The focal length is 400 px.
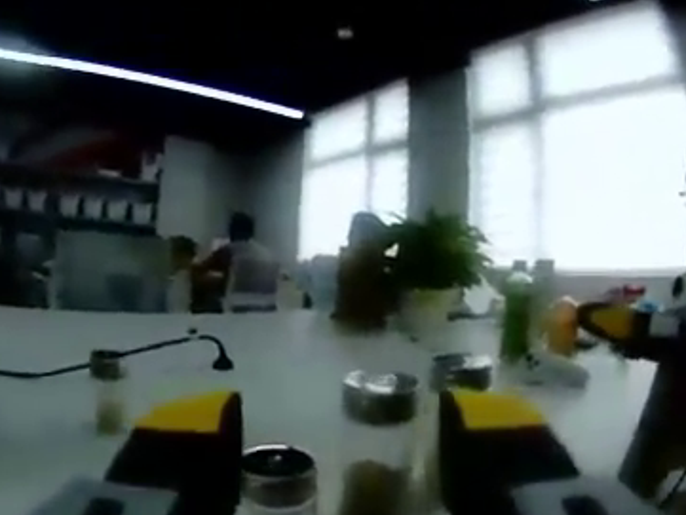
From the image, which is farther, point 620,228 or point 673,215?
point 620,228

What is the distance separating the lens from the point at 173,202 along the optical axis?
5.01m

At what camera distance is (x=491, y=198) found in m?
2.77

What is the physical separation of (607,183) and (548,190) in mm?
437

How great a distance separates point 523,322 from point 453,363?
492 millimetres

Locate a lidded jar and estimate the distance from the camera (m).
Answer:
(457, 373), 0.302 m

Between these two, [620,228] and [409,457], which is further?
[620,228]

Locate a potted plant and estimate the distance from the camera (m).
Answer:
(426, 263), 1.143 m

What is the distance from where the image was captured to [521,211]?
8.435ft

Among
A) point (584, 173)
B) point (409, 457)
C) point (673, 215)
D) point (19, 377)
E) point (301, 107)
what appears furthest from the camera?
point (301, 107)

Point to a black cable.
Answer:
[37, 375]

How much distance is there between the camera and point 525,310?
2.393 ft

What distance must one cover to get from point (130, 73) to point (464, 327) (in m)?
3.47

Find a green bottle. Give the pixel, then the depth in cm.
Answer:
[517,310], 73.4 cm

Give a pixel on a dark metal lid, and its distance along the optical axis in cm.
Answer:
(278,464), 20.0 cm

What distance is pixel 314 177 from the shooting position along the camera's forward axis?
15.021 feet

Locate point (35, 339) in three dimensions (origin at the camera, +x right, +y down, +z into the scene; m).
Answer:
(-0.606, 0.179, 0.601)

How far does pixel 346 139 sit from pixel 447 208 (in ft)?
5.32

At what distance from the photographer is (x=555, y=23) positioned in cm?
224.0

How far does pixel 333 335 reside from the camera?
1.06m

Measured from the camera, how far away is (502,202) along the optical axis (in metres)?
2.69

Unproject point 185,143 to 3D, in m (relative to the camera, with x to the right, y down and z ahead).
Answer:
(-2.256, -1.587, 5.176)

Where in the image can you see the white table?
(10,472)
